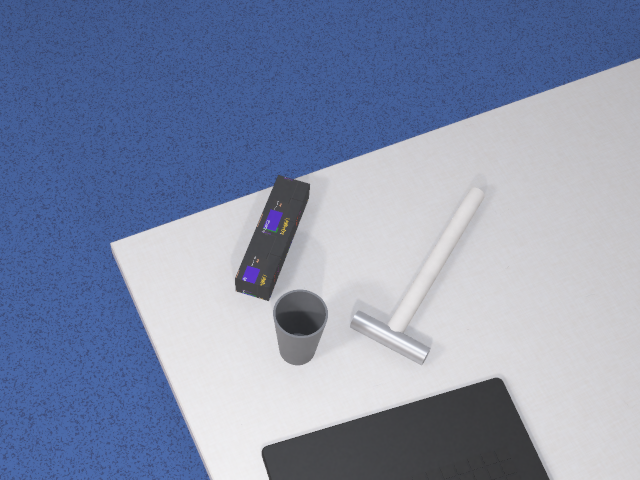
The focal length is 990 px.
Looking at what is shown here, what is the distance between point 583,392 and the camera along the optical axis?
1.329 meters

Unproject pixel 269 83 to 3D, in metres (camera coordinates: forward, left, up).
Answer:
(2.806, 0.143, 0.443)

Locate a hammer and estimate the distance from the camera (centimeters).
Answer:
(419,289), 137.1 centimeters

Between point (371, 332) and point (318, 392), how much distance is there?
0.356 ft

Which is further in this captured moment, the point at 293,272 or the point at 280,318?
the point at 293,272

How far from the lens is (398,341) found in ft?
4.347

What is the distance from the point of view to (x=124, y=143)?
2658 millimetres

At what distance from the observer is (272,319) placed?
1360mm

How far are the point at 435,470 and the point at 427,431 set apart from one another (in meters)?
0.053

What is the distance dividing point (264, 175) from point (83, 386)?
73.6 centimetres

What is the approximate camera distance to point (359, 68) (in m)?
2.858

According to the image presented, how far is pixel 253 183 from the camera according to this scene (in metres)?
2.612

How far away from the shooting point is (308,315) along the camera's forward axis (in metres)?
1.308

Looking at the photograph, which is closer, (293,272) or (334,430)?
(334,430)

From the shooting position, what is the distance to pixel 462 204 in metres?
1.459

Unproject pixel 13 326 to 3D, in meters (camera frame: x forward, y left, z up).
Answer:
(2.341, 0.725, -0.205)

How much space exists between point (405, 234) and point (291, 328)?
0.238 metres

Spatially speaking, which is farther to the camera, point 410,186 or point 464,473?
point 410,186
